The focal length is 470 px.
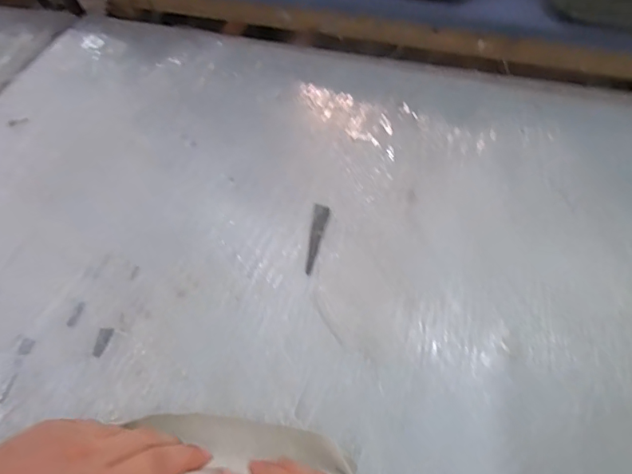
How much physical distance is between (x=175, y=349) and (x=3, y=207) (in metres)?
0.538

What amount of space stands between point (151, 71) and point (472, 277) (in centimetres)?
94.4

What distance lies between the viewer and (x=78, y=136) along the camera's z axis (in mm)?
1112

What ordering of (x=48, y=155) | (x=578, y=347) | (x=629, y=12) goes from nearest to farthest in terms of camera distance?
(x=578, y=347), (x=629, y=12), (x=48, y=155)

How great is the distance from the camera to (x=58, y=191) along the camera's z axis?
1021 mm

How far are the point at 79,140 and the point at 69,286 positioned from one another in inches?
15.88

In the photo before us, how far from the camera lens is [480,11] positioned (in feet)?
3.357

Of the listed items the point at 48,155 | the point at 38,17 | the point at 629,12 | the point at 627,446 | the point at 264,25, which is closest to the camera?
the point at 627,446

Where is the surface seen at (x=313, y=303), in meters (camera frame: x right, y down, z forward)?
(-0.005, 0.117, 0.823)

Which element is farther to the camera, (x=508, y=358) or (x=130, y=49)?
(x=130, y=49)

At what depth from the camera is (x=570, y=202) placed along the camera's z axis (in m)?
0.920

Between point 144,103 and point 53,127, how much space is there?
22.8cm

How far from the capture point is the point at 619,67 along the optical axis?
1.055 metres

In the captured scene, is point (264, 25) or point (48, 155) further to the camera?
point (264, 25)

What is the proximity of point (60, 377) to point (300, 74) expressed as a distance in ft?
2.803

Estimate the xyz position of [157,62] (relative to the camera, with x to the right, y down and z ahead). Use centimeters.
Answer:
(-41.3, -45.5, 121.8)

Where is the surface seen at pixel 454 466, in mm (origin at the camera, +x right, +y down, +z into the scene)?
(197, 327, 665)

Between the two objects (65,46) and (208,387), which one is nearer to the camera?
(208,387)

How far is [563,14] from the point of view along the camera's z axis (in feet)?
3.191

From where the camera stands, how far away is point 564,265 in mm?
846

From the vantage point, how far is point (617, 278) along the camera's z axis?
812mm

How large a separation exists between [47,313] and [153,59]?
28.09 inches

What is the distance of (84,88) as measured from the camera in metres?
1.199
